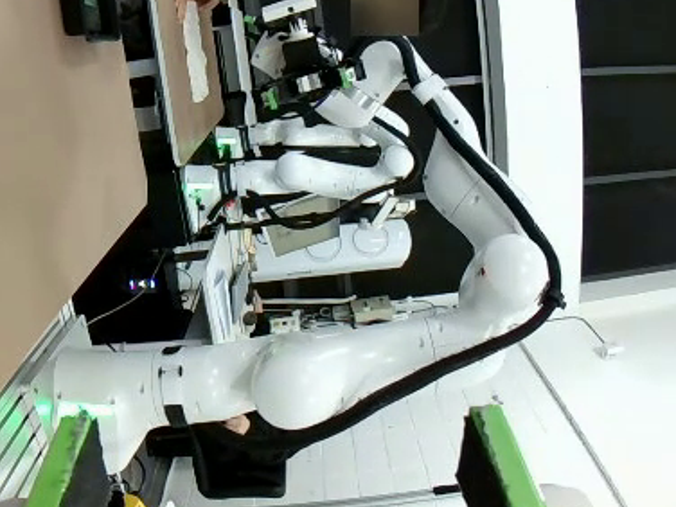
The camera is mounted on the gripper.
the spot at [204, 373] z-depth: 0.9 m
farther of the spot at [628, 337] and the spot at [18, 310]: the spot at [628, 337]
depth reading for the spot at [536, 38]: 4.5 m
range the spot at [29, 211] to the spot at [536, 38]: 4.6 m
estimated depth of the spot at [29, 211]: 0.5 m
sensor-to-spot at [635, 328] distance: 4.8 m
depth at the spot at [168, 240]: 1.8 m
